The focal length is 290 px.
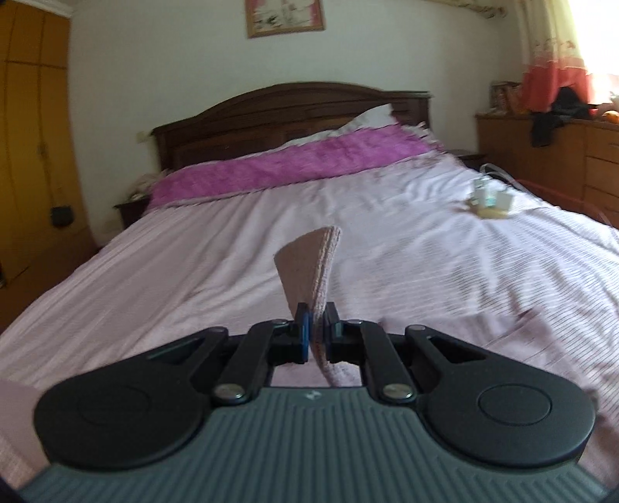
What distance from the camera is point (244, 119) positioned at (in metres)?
1.891

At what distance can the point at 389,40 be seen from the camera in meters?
1.810

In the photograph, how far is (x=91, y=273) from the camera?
63.8 cm

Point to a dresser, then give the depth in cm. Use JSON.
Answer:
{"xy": [549, 151], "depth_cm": 130.0}

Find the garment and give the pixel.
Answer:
[309, 267]

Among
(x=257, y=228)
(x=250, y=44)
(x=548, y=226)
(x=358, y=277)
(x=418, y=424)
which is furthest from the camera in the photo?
(x=250, y=44)

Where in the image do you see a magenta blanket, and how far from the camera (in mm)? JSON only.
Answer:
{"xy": [294, 166], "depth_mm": 1469}

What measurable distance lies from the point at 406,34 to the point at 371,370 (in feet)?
8.215

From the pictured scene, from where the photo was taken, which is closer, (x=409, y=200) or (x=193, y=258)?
(x=193, y=258)

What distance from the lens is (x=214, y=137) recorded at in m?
1.900

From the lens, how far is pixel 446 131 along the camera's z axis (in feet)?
6.835

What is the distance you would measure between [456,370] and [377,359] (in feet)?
0.074

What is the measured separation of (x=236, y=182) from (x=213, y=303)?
1.060m

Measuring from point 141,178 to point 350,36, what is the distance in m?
1.957

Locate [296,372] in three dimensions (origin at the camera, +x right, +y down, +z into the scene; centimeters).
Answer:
(-1.8, 14.1, 28.0)

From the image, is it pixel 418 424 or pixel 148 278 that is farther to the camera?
pixel 148 278

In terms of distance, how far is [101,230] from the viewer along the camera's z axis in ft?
6.896

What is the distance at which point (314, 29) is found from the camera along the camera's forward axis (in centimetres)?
175.5

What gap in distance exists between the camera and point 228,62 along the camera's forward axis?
1786 millimetres

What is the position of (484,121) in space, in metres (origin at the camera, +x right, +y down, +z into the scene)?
(1.428, -0.970, 1.947)

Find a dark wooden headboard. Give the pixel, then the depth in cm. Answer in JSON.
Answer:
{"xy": [278, 112], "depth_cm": 190.0}
